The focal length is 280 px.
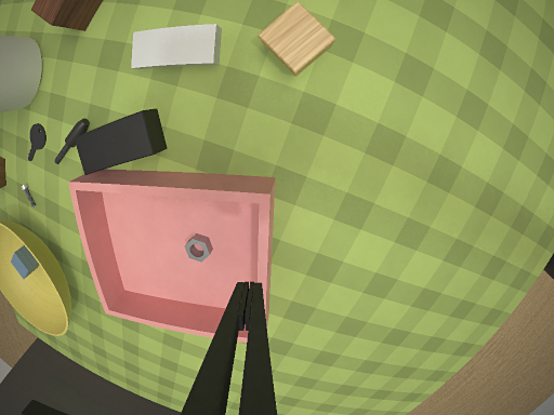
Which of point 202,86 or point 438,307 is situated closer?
point 202,86

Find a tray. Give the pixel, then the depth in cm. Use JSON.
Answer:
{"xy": [157, 235], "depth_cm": 22.9}

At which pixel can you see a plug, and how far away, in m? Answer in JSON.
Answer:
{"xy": [69, 141], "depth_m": 0.192}

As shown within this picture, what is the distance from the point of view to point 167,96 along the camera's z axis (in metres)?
0.19

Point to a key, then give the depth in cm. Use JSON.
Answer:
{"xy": [37, 139], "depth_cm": 20.3}

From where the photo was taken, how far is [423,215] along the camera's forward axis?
0.674 ft

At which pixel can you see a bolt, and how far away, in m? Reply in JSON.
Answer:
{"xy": [28, 195], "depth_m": 0.225}

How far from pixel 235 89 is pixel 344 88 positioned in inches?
2.95

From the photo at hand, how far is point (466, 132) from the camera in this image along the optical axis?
177 millimetres

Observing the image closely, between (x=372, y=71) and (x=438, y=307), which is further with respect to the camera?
(x=438, y=307)

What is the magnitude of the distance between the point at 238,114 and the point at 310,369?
0.907 feet

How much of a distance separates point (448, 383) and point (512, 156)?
7.138 feet

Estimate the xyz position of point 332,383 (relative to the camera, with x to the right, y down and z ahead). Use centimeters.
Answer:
(6.8, 21.6, 29.5)

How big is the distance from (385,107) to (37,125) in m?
0.31

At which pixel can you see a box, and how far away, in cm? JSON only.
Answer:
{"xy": [121, 142], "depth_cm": 17.8}

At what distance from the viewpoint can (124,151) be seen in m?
0.18

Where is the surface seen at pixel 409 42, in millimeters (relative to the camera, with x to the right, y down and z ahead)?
(92, -115, 158)

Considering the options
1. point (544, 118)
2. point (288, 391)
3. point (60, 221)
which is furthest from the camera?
point (288, 391)

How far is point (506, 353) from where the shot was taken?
1.40 m

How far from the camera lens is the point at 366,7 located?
0.498 ft

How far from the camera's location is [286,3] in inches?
6.15

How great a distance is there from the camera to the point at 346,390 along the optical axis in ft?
0.99

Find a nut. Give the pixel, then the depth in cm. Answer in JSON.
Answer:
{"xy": [196, 252], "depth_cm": 22.6}
